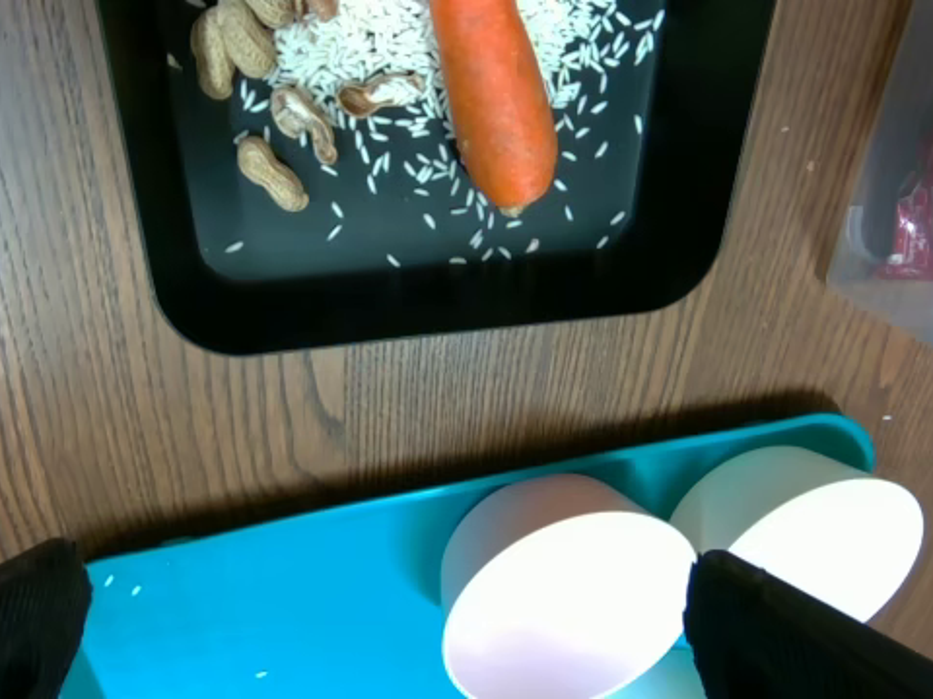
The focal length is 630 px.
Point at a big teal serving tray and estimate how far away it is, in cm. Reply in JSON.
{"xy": [280, 608], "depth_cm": 30.1}
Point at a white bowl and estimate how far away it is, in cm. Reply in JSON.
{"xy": [821, 523], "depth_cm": 28.1}
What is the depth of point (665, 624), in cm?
29.1
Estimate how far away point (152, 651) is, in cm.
29.8
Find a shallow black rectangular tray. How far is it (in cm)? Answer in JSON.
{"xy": [315, 292], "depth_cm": 22.9}
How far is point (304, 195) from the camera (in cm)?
21.1
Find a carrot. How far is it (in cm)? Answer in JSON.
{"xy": [496, 90], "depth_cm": 18.6}
